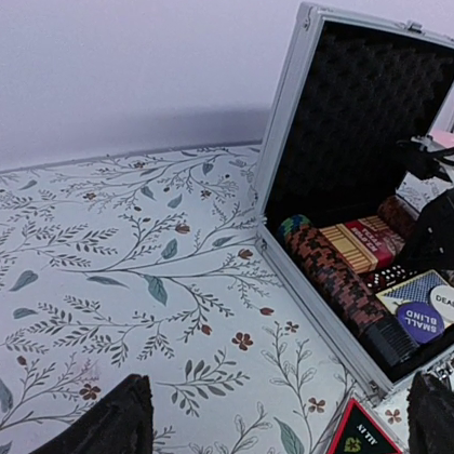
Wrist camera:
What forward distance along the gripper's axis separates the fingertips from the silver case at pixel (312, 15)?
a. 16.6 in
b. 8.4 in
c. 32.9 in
b
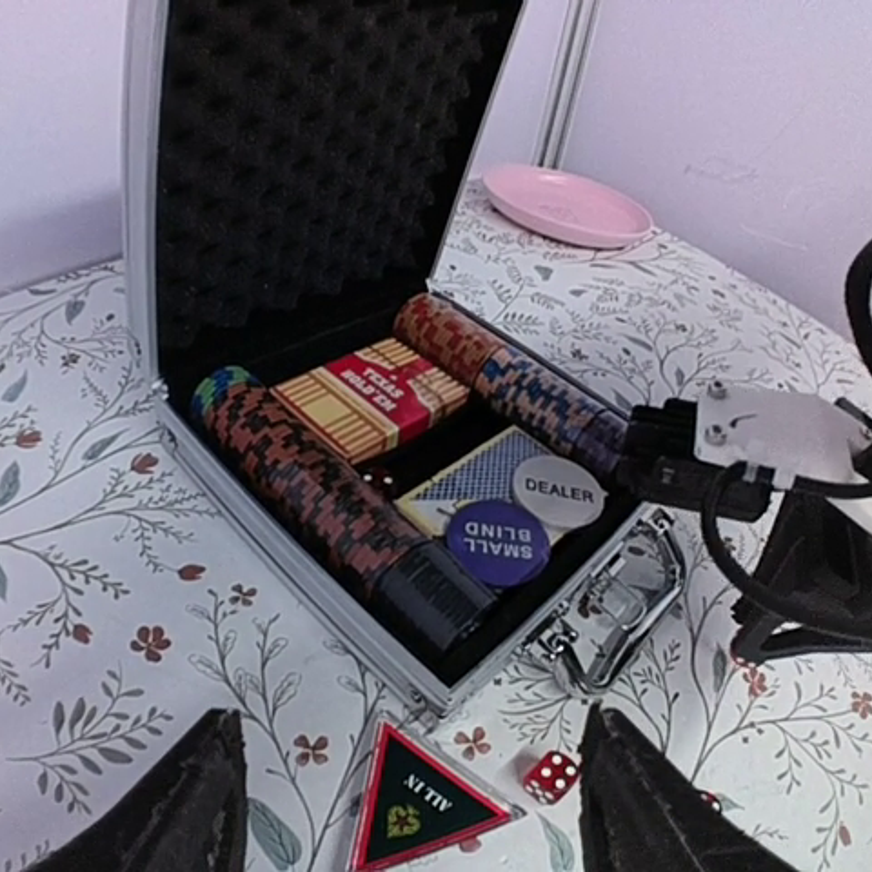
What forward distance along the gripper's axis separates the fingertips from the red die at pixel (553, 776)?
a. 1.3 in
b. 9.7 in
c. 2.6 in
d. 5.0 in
c
